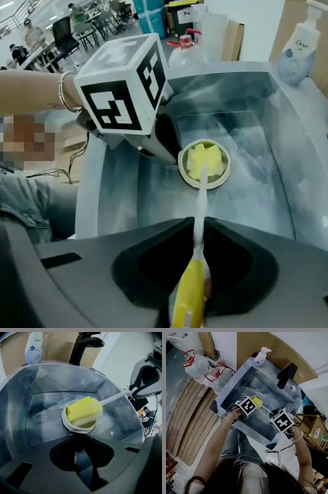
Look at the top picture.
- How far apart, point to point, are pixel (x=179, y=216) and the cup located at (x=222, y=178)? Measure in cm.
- 11.9 centimetres
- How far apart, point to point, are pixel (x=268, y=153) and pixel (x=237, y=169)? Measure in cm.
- 9.6 centimetres
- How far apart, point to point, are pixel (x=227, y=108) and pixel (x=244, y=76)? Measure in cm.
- 10.6 centimetres
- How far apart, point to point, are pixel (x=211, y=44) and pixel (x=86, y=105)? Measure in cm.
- 103.7 centimetres
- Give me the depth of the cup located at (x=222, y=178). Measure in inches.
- 8.0 inches
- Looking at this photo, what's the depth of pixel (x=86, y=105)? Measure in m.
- 0.119 metres
